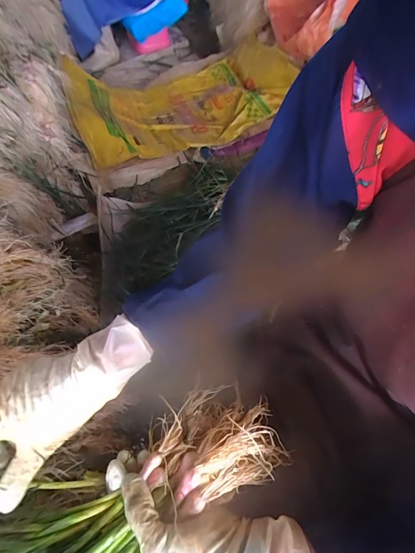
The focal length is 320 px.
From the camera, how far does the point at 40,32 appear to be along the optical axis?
0.941m

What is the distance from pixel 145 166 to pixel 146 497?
1.068m

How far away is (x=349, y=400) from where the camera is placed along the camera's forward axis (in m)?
0.352

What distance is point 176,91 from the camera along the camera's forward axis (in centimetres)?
144.7

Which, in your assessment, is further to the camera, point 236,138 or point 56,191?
point 236,138

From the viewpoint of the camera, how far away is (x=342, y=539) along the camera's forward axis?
0.246 metres

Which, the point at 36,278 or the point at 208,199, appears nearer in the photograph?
the point at 36,278

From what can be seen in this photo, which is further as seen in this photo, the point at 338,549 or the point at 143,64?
the point at 143,64

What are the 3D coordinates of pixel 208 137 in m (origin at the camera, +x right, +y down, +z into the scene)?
(0.005, -0.528, 1.236)

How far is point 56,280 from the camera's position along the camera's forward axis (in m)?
0.567

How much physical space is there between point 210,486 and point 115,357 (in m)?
0.140

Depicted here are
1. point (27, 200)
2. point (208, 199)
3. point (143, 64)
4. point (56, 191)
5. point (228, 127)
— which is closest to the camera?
point (27, 200)

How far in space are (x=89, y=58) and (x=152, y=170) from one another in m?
0.863

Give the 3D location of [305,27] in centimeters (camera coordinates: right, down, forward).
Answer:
(34.1, -86.8, 113.0)

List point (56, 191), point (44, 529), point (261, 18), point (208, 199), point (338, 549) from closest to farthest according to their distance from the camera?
point (338, 549) < point (44, 529) < point (56, 191) < point (208, 199) < point (261, 18)

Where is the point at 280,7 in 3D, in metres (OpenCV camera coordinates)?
(0.306, -1.129, 1.358)

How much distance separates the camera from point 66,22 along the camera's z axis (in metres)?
1.190

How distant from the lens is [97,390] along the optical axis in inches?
11.46

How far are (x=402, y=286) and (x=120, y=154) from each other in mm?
1067

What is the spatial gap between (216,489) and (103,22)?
1862 mm

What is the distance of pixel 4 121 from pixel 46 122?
16.9 cm

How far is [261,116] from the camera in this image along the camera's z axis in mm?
1241

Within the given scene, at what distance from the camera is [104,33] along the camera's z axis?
153.3 centimetres
